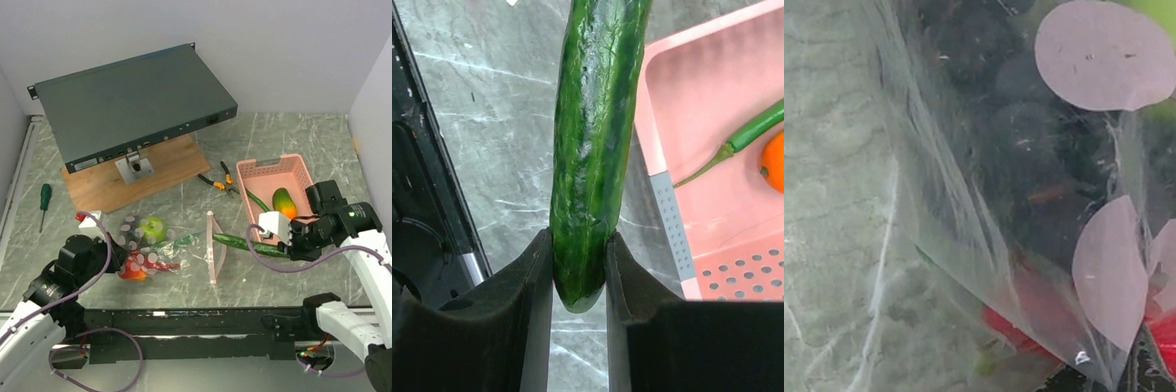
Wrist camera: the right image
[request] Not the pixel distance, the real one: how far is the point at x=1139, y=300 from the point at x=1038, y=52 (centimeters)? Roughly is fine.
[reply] Roughly 5 cm.
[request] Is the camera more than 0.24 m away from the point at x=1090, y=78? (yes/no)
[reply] No.
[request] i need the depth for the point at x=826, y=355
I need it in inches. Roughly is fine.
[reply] Roughly 8 in.
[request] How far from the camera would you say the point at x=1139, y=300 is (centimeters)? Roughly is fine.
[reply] Roughly 12 cm.
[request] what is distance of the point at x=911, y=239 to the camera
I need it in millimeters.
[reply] Roughly 201 mm.
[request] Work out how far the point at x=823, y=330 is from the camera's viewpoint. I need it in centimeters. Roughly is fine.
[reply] Roughly 19 cm.
